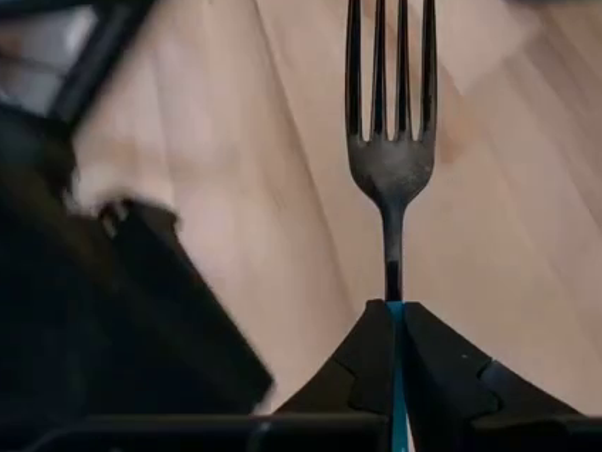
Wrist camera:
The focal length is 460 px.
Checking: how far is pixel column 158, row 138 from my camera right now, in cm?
40.8 centimeters
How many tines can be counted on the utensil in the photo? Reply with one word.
Four
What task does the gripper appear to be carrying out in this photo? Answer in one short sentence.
The gripper seems to be holding or picking up a fork.
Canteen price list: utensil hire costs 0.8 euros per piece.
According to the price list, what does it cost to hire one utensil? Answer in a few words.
0.8 euros
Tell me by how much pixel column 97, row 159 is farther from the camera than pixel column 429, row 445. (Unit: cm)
43.1 centimeters
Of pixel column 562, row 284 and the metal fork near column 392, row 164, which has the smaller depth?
the metal fork near column 392, row 164
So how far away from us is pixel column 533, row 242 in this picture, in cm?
15.9 centimeters
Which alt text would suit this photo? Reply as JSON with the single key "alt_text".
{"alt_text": "A dark metal fork with a blue handle between black gripper fingers above a light wooden surface"}
